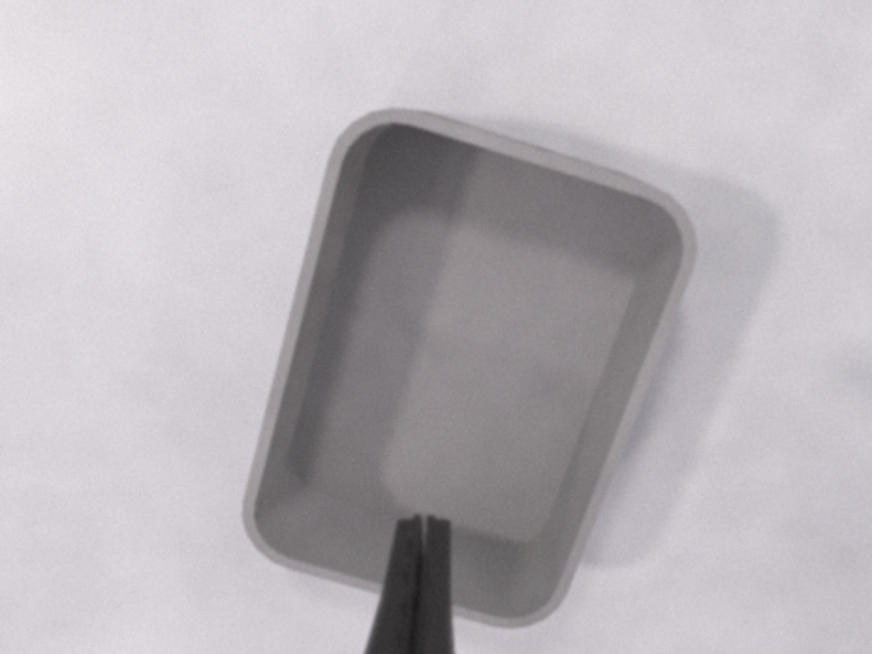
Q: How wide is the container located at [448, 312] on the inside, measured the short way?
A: 10 cm
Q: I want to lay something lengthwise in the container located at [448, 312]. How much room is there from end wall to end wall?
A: 14 cm
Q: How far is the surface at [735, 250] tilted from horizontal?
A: 0 degrees
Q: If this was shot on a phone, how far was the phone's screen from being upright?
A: 73 degrees
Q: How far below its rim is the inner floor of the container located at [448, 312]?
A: 4 cm
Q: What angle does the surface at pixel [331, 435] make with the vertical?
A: 90 degrees
